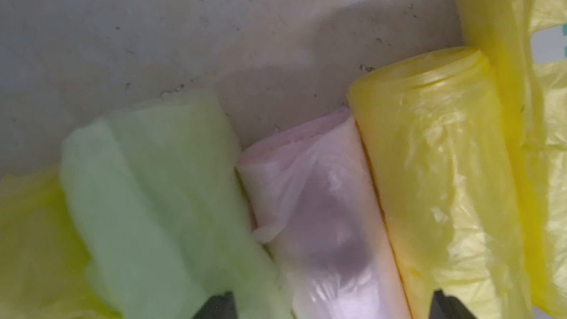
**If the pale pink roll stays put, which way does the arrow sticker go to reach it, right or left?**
Left.

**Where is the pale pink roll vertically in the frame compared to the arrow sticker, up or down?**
Down.

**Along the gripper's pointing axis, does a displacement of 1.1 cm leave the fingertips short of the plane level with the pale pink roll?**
Yes.

